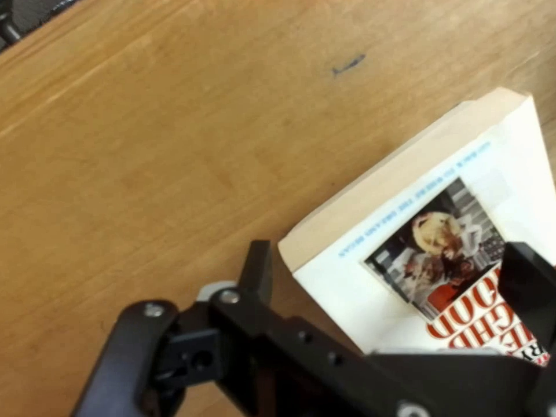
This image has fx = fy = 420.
How much farther off is the thick paperback seen at (423, 225) than the point at (144, 358), in millimetres? No need to be exact.
Answer:
73 mm
In terms of distance to the camera, which is greater: the wooden desk seen at (134, 174) or the point at (518, 308)?
Answer:
the wooden desk seen at (134, 174)
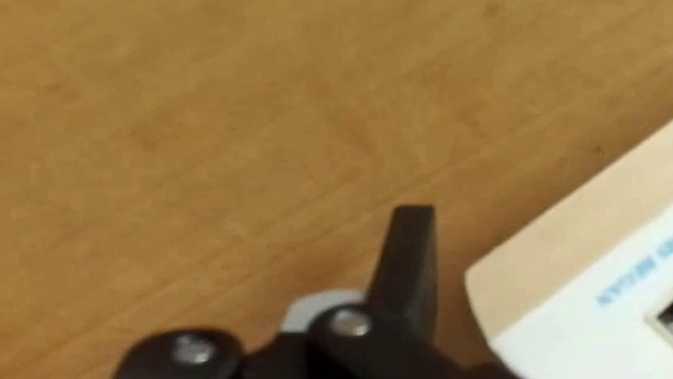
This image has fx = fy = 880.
How much farther off is the point at (107, 132) than the point at (637, 281), in millimetres? No need to be exact.
Answer:
24 mm
In terms of distance to the camera, which is greater: the point at (126, 146) or the point at (631, 318)?
Answer:
the point at (126, 146)
